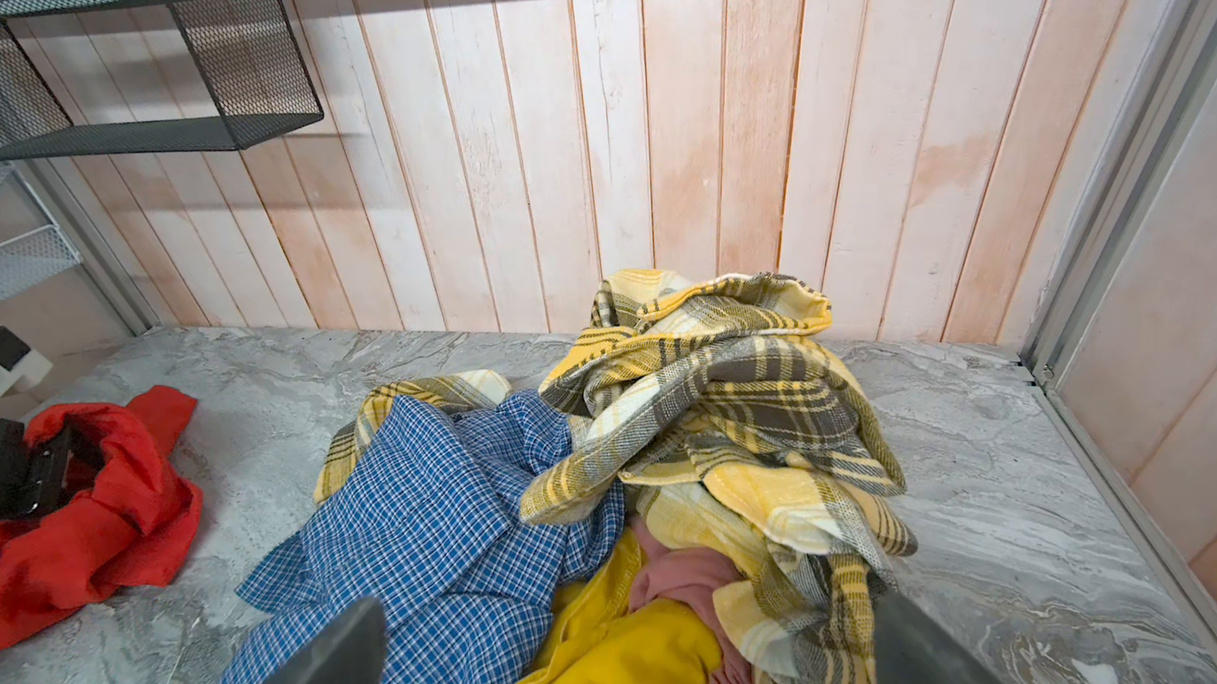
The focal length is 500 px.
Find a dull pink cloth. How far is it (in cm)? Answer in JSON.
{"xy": [684, 574], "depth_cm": 26.5}
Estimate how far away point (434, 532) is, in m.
0.297
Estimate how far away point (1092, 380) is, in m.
0.493
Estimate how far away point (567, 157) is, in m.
0.534
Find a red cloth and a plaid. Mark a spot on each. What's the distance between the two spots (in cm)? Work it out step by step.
Red cloth: at (142, 497), depth ~ 39.5 cm
Plaid: at (733, 428), depth ~ 26.1 cm
Gap across the image ~ 44.6 cm
Depth gap = 39.5 - 26.1 = 13.4 cm
Distance = sqrt(gap across the image**2 + depth gap**2) = sqrt(44.6**2 + 13.4**2) = 46.6 cm
